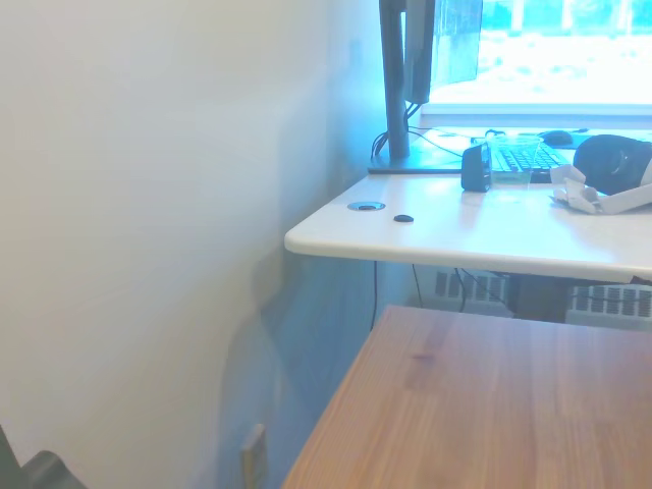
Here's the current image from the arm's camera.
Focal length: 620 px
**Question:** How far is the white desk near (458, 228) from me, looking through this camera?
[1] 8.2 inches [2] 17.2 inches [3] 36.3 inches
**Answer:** [3]

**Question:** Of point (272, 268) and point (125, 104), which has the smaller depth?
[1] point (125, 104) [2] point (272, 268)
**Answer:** [1]

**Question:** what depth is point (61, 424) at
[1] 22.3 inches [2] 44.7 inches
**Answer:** [1]

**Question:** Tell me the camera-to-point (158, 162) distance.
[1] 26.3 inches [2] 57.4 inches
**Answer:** [1]

